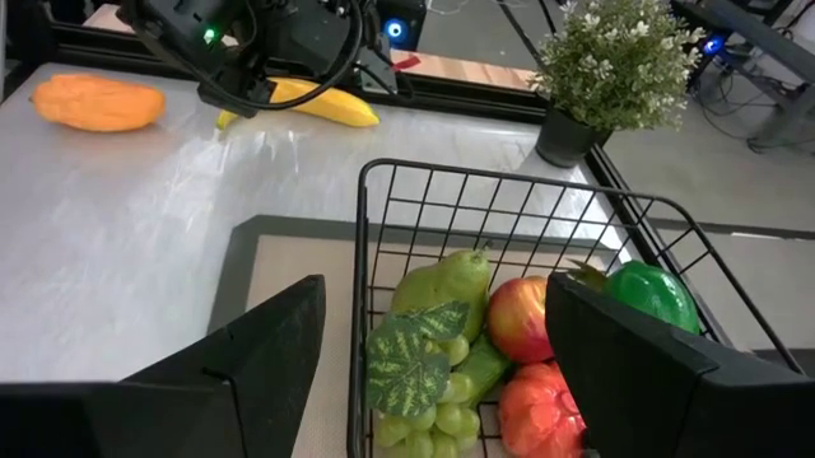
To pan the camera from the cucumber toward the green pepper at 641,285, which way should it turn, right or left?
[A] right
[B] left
A

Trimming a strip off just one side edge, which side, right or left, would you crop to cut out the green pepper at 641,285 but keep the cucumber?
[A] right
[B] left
A

